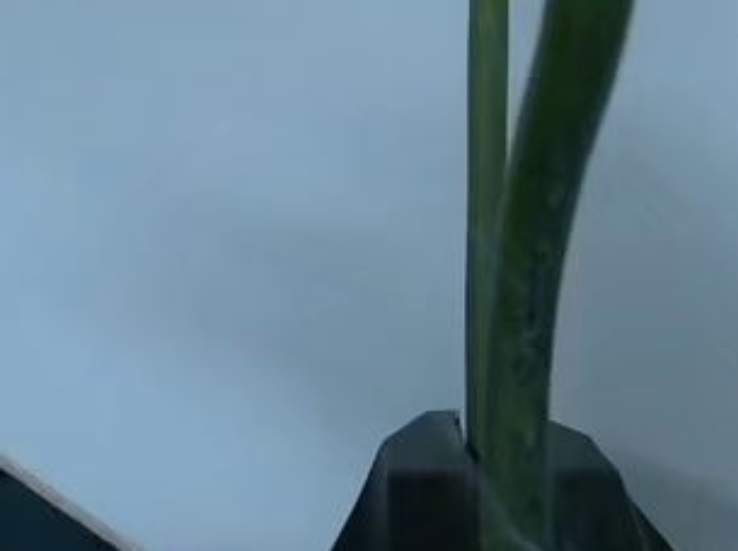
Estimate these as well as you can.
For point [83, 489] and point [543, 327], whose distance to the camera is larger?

Of the two, point [83, 489] and point [543, 327], the farther is point [83, 489].

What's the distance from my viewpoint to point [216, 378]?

The camera is separated from point [216, 378] by 11.9 centimetres.

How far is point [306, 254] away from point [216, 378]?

Straight-line distance, point [306, 254] to point [216, 378]: 1.9 centimetres.

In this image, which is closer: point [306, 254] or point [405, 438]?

Between point [306, 254] and point [405, 438], the lens is nearest to point [405, 438].

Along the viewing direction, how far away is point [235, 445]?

Point [235, 445] has a depth from the camera of 11.8 centimetres.

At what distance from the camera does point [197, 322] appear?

Measured from the camera, point [197, 322] is 12.1 centimetres away.

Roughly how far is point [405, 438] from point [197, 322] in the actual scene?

The 3D distance between point [405, 438] and point [197, 322] comes to 5.4 centimetres.

